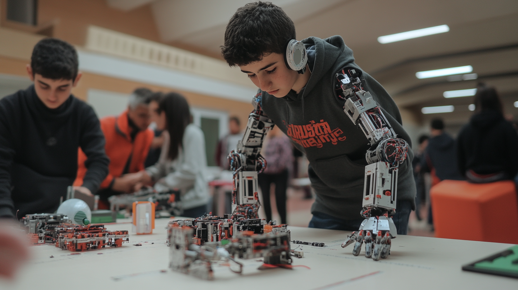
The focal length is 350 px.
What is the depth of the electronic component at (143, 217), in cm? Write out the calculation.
Edges: (143, 201), (143, 234)
Actual span ≈ 15.0 cm
Span in pixels = 234 − 201 = 33 px
Depth = focal length × actual span / span in pixels = 350 × 15.0 / 33 = 159.1 cm
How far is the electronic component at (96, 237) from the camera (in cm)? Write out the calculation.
Edges: (58, 237), (128, 237)
Actual span ≈ 24.9 cm
Span in pixels = 128 − 58 = 70 px
Depth = focal length × actual span / span in pixels = 350 × 24.9 / 70 = 124.5 cm
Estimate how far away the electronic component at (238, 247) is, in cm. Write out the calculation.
Edges: (169, 251), (291, 259)
Actual span ≈ 29.5 cm
Span in pixels = √((291 − 169)² + (259 − 251)²) = 122 px
Depth = focal length × actual span / span in pixels = 350 × 29.5 / 122 = 84.6 cm
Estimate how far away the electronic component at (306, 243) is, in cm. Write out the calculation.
Edges: (291, 241), (324, 244)
Actual span ≈ 11.6 cm
Span in pixels = √((324 − 291)² + (244 − 241)²) = 33 px
Depth = focal length × actual span / span in pixels = 350 × 11.6 / 33 = 123.0 cm
